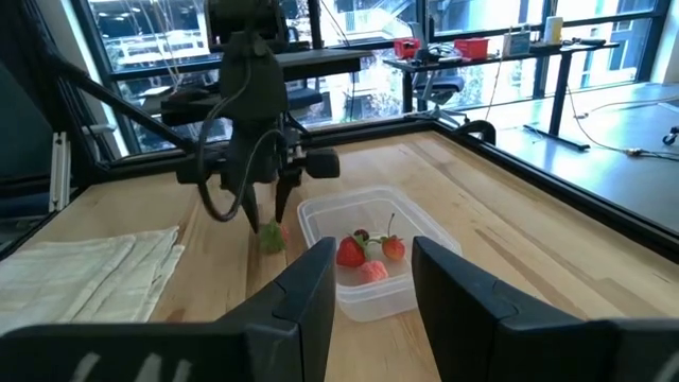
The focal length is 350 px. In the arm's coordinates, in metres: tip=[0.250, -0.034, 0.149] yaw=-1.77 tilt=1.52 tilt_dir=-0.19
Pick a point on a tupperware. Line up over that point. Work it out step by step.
Tupperware: pixel (368, 253)
Where the gripper would land: below the image
Offset right in the image ~ 0.002 m
Offset up in the image ~ 0.243 m
Image right, in the arm's axes = (cos(yaw), sin(yaw)) = (cos(-1.77), sin(-1.77)) = (-0.198, -0.980)
Image up, in the arm's axes = (-sin(yaw), cos(yaw)) = (0.980, -0.198)
Move = offset right * image right + offset up * image up = 0.002 * (-0.198, -0.980) + 0.243 * (0.980, -0.198) = (0.238, -0.050) m
New position = tip + move = (0.250, -0.034) + (0.238, -0.050) = (0.488, -0.084) m
Length of the move = sqrt(0.238**2 + (-0.050)**2) = 0.243 m
Lined up before moving (within 0.02 m)? 0.243 >= 0.02, so no
